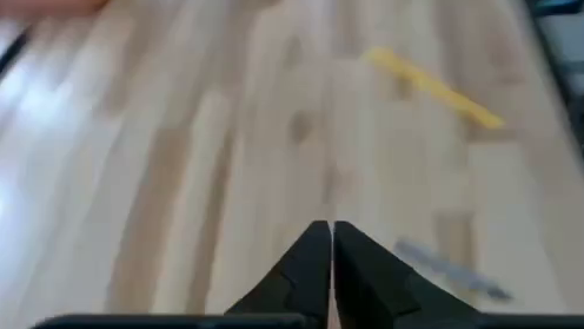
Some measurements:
Compute the depth difference, the point at <240, 139> minus the point at <178, 284>. -> 7.5 cm
Which is farther from the spot the photo was taken from, the point at <433, 14> or the point at <44, 289>? -> the point at <433, 14>
Is the point at <397, 46> located more distant from the camera compared to the point at <419, 184>? Yes or no? -> yes
what depth is the point at <131, 263> at -> 32.4 cm
Measure the point at <44, 289> to the point at <419, 184>, straight line. -> 33.3 cm
How far are the point at <433, 14> and the point at <131, 263> from each other? -> 42.7 cm
